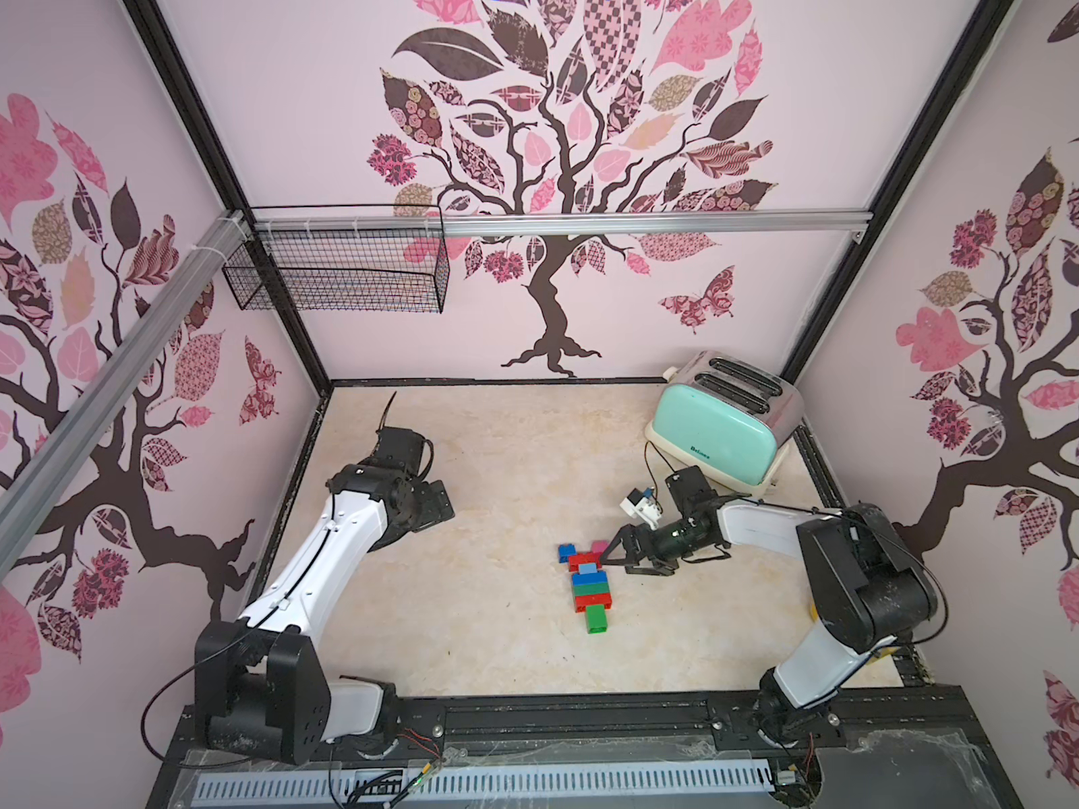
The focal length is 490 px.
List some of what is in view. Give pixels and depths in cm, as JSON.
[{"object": "mint green toaster", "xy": [734, 422], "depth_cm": 92.2}]
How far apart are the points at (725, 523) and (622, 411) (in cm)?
52.5
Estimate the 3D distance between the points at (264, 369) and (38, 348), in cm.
46.5
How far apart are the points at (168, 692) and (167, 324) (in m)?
0.53
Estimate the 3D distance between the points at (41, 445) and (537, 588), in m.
0.71
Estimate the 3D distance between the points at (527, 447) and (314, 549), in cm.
65.5
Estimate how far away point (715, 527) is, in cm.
71.3
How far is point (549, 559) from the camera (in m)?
0.93
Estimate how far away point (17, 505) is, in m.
0.51
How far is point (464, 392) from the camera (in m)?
1.23
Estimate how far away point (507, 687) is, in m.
0.80
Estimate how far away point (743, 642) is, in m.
0.84
